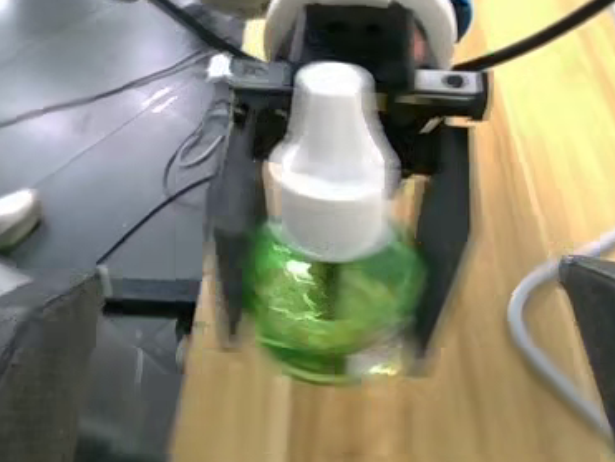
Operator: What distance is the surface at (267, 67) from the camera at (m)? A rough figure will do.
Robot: 0.19 metres
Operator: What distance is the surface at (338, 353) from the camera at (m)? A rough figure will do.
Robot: 0.15 metres
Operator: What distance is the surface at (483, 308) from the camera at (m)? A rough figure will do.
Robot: 0.34 metres
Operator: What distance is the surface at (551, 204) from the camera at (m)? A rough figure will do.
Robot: 0.38 metres
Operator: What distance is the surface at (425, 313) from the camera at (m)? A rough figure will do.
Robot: 0.16 metres
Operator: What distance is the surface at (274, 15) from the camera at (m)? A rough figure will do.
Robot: 0.20 metres
